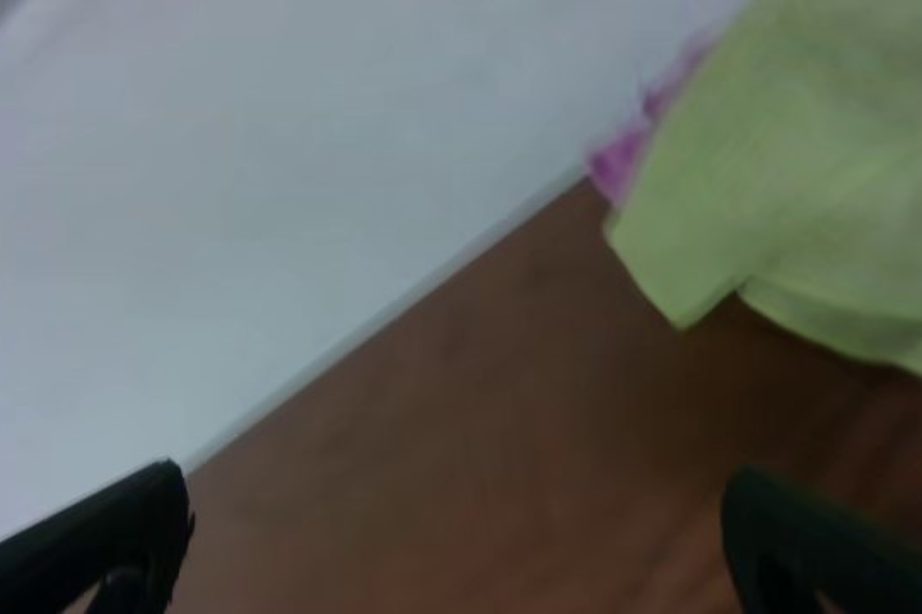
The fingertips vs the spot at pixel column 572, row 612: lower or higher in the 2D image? higher
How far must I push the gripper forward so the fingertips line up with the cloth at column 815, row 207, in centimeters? 21.2 centimeters
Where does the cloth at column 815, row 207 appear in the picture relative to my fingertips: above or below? above
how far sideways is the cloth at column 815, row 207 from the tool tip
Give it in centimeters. right 19.0 centimeters
